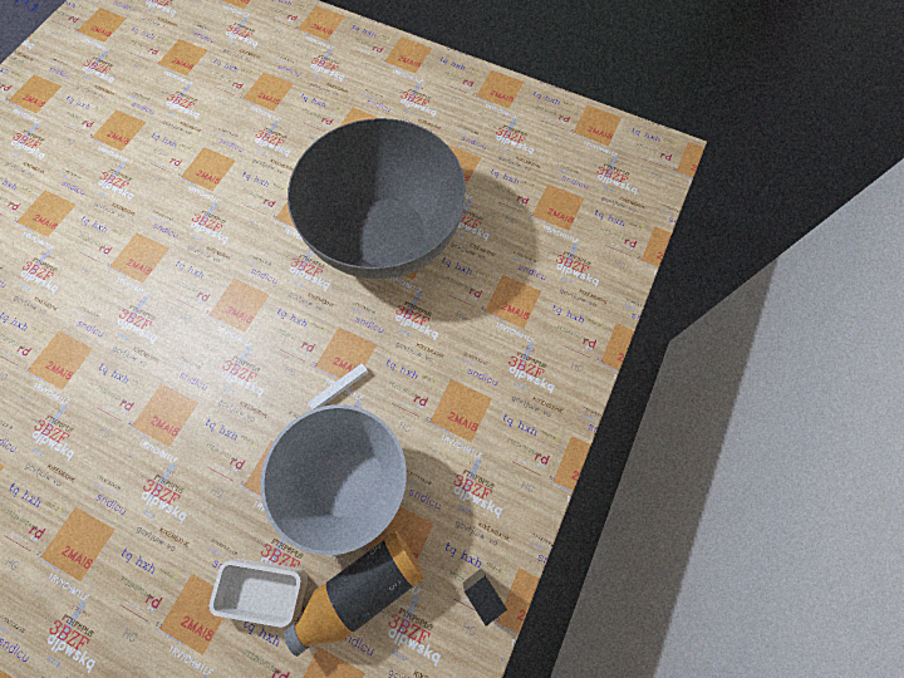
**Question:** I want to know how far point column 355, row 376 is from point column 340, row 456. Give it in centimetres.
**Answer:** 10.6 cm

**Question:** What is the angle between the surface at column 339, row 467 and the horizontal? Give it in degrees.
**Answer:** 0°

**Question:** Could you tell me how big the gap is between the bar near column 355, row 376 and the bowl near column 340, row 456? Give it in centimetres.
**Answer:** 4.6 cm

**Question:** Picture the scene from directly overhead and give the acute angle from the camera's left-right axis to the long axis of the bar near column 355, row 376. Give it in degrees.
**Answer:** 38°

